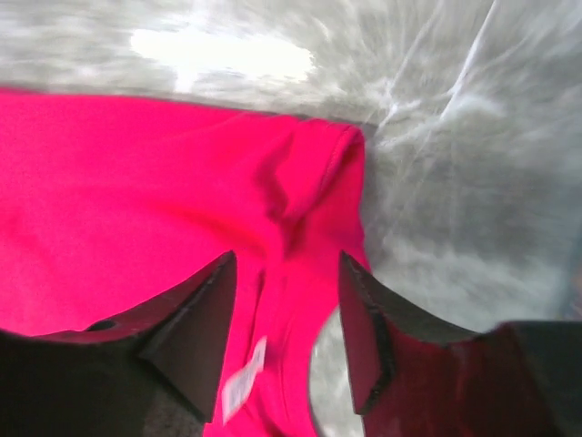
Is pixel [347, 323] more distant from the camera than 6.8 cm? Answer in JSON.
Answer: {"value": true}
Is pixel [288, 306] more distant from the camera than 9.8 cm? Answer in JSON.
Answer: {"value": true}
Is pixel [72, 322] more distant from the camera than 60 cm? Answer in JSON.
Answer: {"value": false}
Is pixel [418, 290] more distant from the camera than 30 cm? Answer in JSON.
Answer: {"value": false}
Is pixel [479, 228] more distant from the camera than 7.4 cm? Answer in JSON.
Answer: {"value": true}
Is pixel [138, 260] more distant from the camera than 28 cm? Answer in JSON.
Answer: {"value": false}
